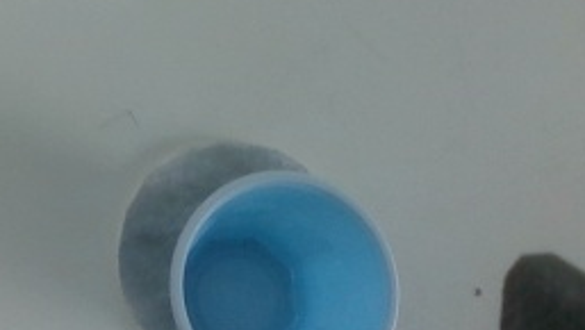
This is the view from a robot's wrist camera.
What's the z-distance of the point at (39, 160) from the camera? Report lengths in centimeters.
39.7

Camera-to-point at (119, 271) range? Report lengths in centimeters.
39.0

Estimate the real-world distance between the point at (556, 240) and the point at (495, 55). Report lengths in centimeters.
8.1

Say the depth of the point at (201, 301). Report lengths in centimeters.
39.6

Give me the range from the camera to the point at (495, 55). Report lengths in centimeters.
45.7

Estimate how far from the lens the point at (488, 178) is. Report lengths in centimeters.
44.0

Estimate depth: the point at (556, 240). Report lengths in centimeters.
44.3

